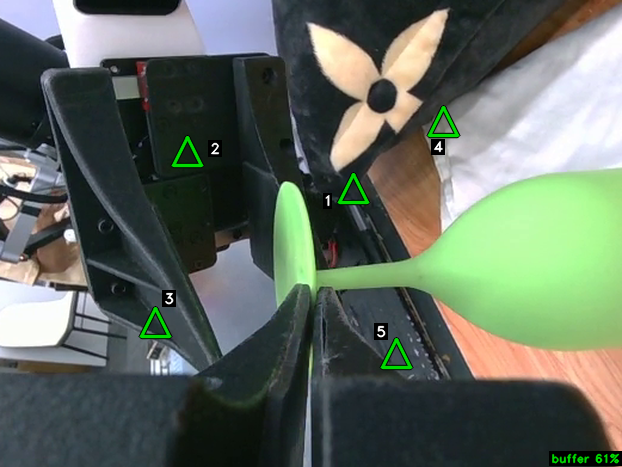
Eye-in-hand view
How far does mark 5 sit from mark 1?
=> Approximately 173 mm.
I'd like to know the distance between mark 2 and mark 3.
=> Somewhere around 75 mm.
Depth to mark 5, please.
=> Estimated at 470 mm.
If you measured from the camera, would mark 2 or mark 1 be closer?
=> Mark 2, it seems.
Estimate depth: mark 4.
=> About 469 mm.
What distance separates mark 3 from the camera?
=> 190 mm, roughly.
